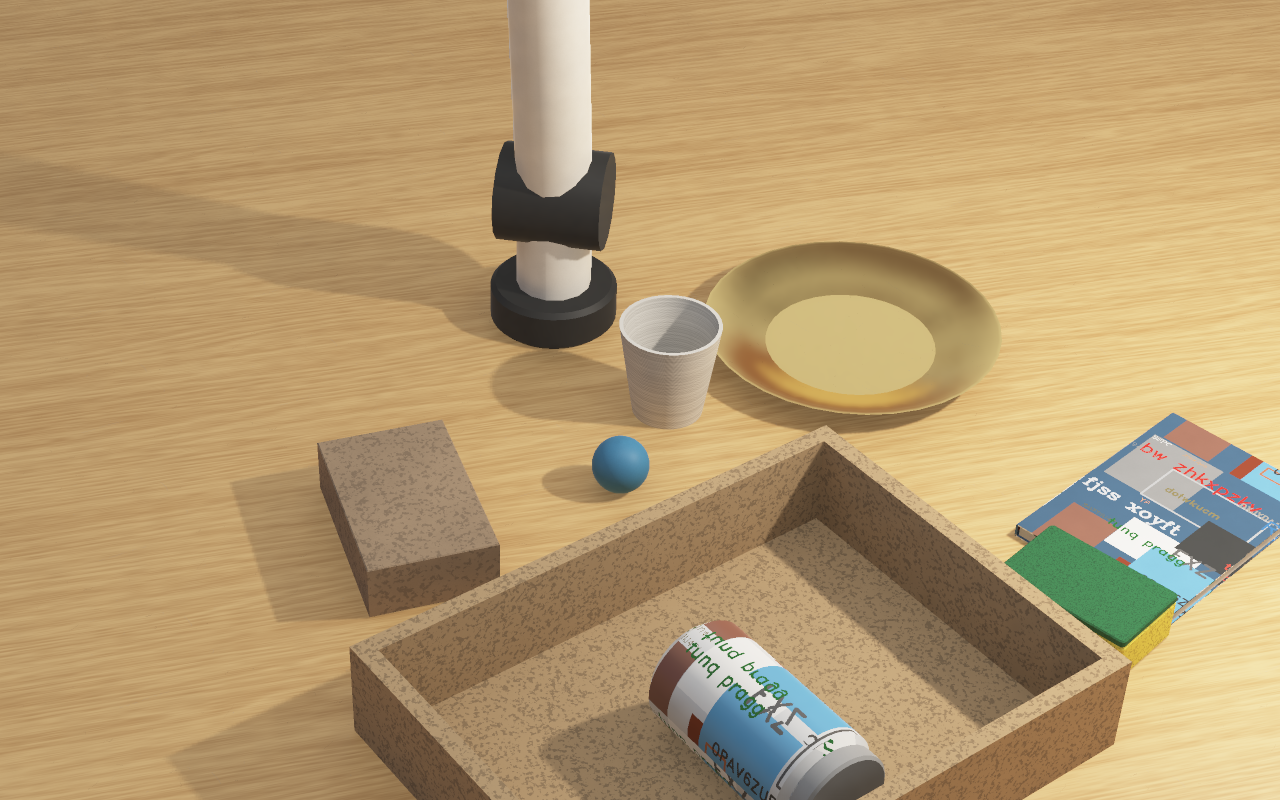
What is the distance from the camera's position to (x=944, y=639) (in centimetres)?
160.1

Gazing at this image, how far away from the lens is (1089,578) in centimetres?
160.2

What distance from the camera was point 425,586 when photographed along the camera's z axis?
1605 millimetres

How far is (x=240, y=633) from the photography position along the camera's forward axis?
158.8 centimetres

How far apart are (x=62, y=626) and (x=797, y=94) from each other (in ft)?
3.06

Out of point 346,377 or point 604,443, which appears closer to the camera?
point 604,443

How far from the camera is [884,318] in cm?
190.3

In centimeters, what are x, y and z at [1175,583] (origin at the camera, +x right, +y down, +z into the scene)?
(37.9, 13.0, 164.2)

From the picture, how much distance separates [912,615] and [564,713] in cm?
26.2

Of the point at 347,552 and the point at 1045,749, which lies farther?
the point at 347,552

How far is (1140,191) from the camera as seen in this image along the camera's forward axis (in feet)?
6.82

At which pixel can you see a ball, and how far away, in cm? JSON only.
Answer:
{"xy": [620, 464], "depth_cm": 169.2}

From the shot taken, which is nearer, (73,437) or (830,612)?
(830,612)

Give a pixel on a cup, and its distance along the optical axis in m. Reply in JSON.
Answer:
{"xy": [669, 358], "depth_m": 1.728}

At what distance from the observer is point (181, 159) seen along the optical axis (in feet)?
6.80

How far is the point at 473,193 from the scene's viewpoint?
6.701 feet

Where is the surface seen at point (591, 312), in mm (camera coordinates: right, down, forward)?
(-39, -70, 1849)

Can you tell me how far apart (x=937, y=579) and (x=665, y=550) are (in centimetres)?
18.9

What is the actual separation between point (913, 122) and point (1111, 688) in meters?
0.81
